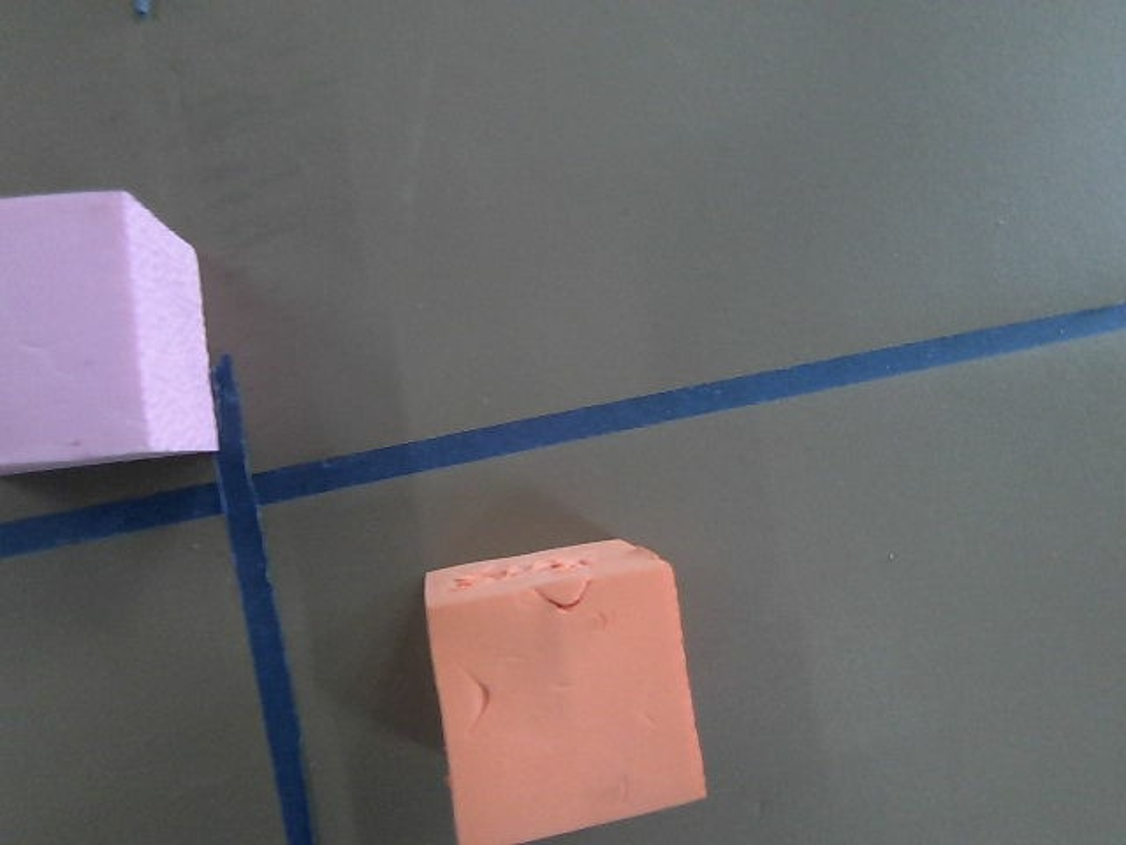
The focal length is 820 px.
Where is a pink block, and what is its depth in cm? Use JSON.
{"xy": [102, 344], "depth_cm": 18.3}
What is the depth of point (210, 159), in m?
0.245
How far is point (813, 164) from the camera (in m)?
0.278
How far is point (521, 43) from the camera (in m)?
0.262
